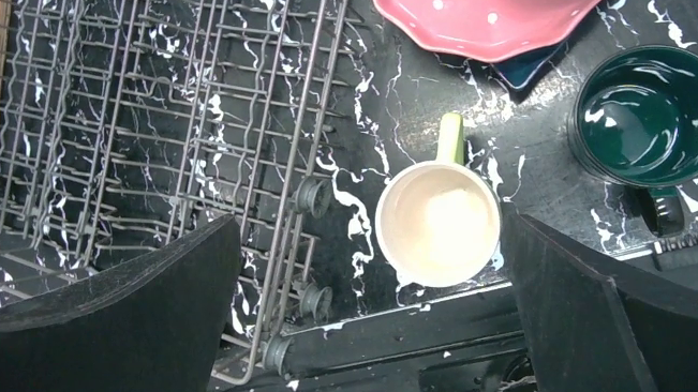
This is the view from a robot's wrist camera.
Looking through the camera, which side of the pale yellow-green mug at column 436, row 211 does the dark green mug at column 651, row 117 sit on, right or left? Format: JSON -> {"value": "right"}
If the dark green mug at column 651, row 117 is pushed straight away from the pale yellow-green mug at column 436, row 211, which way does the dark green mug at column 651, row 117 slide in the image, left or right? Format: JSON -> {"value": "right"}
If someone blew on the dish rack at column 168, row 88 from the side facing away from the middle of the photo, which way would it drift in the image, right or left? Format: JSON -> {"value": "right"}
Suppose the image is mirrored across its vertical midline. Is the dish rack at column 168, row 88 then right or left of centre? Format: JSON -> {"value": "right"}
